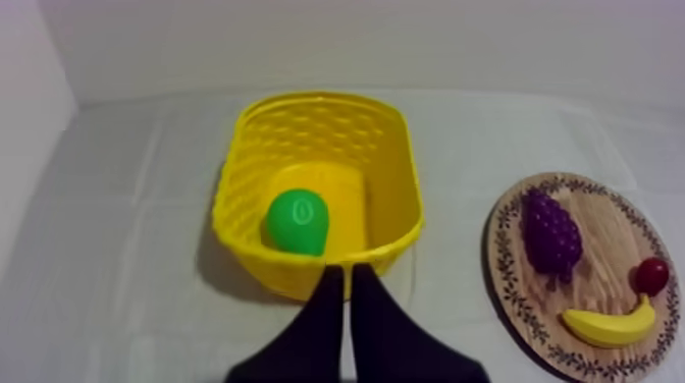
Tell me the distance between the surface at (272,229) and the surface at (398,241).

145 mm

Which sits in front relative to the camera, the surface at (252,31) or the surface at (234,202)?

the surface at (234,202)

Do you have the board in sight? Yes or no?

yes

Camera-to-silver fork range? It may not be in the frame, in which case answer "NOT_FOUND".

NOT_FOUND

